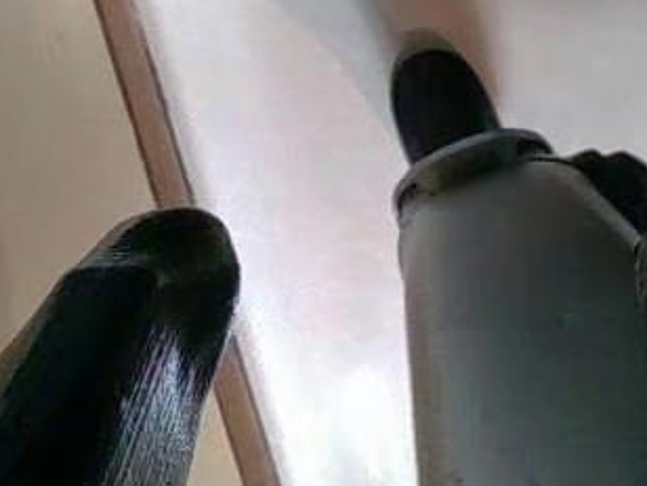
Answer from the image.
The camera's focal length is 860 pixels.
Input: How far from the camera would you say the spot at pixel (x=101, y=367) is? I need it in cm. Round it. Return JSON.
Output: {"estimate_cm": 7}
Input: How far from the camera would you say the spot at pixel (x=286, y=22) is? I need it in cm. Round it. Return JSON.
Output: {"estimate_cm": 61}
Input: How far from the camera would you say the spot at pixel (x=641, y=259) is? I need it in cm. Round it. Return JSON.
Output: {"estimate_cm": 11}
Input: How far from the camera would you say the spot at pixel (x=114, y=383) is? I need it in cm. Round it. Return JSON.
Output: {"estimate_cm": 7}
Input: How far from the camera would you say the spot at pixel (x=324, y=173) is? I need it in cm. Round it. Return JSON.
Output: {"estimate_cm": 64}
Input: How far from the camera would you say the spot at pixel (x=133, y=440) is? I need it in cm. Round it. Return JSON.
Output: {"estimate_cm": 7}
